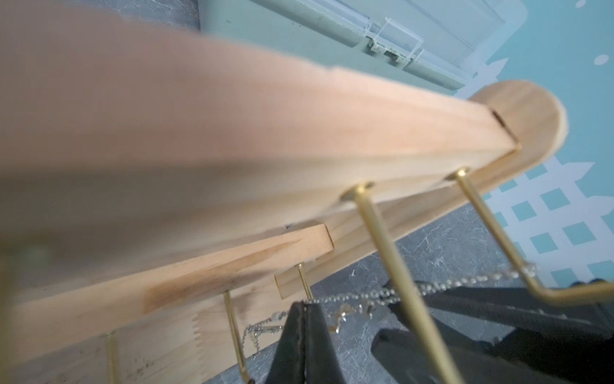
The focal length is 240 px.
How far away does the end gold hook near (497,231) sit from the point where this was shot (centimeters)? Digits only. 6.0
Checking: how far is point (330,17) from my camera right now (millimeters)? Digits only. 237
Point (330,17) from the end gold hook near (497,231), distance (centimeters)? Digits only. 24.9
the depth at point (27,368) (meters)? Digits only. 0.116
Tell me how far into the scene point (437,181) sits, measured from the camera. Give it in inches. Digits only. 2.5
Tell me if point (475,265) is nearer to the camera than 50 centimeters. yes
